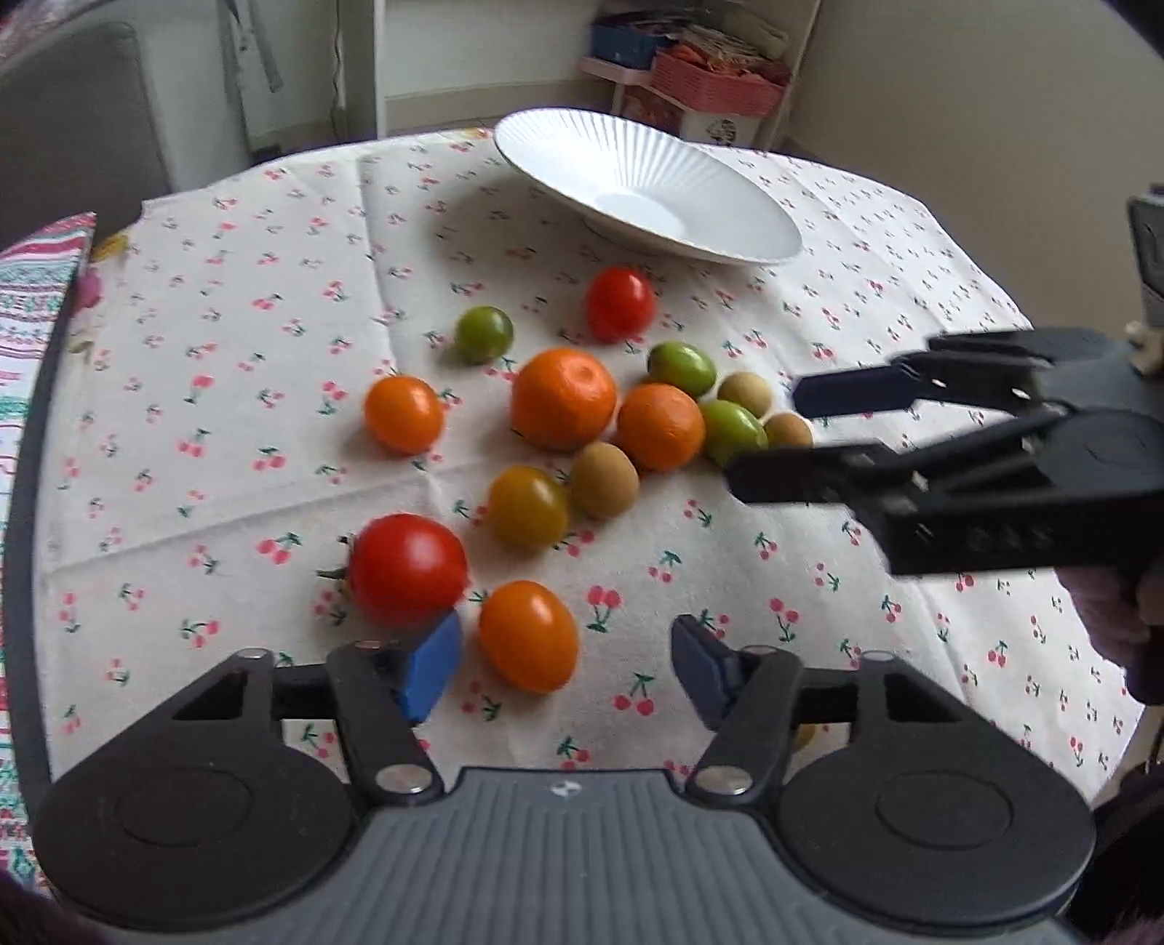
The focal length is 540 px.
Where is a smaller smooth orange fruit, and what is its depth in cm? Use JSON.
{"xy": [660, 421], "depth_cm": 20.9}
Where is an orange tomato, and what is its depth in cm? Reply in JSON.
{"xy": [527, 631], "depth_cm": 15.9}
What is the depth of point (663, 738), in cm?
17.3
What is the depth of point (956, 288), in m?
0.38
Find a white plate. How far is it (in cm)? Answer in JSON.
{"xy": [632, 179], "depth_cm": 34.6}
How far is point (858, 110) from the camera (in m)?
0.88
